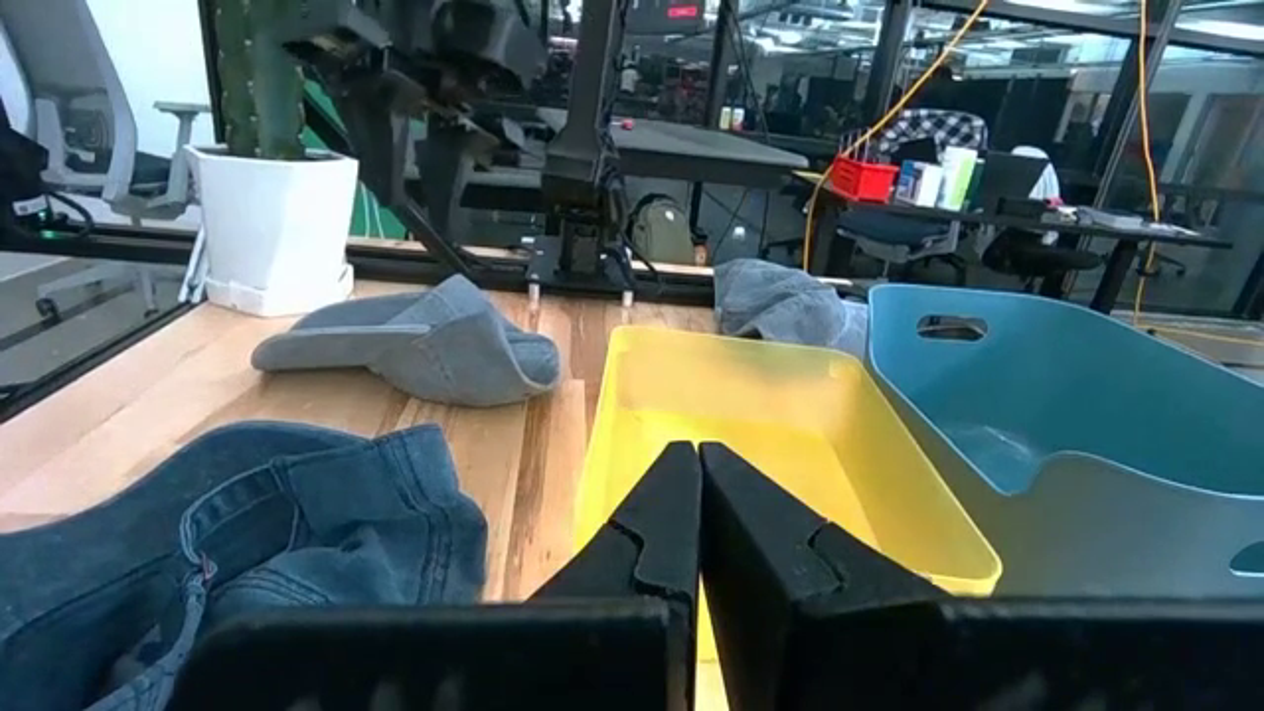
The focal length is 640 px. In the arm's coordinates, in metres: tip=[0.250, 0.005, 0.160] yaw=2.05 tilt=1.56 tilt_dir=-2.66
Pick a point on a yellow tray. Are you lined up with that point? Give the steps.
Yellow tray: pixel (771, 445)
Going straight down, the gripper lands: below the image
Gap right in the image ≈ 0.104 m
Gap up in the image ≈ 0.329 m
Image right, in the arm's axes = (cos(yaw), sin(yaw)) = (cos(2.05), sin(2.05)) = (-0.461, 0.887)
Image up, in the arm's axes = (-sin(yaw), cos(yaw)) = (-0.887, -0.461)
Move = gap right × image right + gap up × image up = 0.104 × (-0.461, 0.887) + 0.329 × (-0.887, -0.461) = (-0.340, -0.059) m
Goal = tip + move = (0.250, 0.005) + (-0.340, -0.059) = (-0.090, -0.054) m
Distance to move = √((-0.340)² + (-0.059)²) = 0.345 m
Lined up (within 0.02 m)? 0.345 ≥ 0.02, so no
